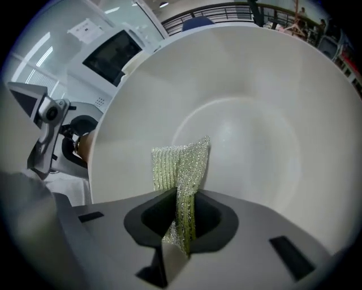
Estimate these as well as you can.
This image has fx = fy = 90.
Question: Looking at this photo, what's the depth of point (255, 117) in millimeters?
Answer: Around 101 millimeters.

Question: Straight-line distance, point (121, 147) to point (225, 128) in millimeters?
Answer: Around 152 millimeters.

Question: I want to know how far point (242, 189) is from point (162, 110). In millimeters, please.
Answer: Around 158 millimeters.

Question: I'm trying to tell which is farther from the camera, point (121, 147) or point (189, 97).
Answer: Point (189, 97).

